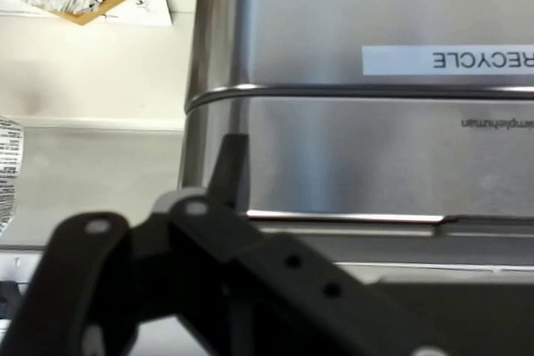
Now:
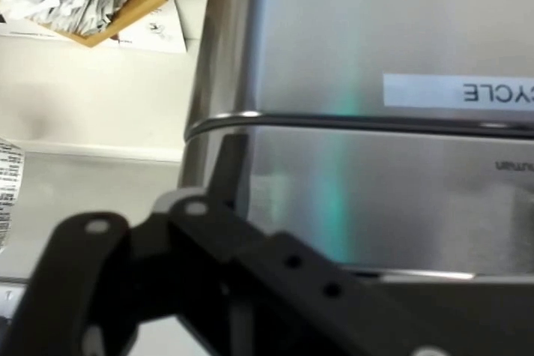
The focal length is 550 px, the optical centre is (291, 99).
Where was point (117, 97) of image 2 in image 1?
[108, 71]
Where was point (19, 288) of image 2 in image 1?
[27, 255]
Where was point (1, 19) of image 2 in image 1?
out of view
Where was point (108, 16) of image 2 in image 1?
out of view
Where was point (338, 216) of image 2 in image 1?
[326, 172]
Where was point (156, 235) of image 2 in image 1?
on the gripper
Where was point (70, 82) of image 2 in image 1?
[61, 59]
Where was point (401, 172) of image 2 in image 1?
[380, 133]
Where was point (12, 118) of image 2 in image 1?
[7, 95]
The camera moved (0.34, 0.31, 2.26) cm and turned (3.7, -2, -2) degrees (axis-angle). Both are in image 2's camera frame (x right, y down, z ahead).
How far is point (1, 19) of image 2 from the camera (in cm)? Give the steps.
Same point in image 1: out of view, so can't triangulate
Depth ≈ 44.6 cm
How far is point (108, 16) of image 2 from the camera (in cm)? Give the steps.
Same point in image 1: out of view, so can't triangulate
Depth ≈ 32.0 cm
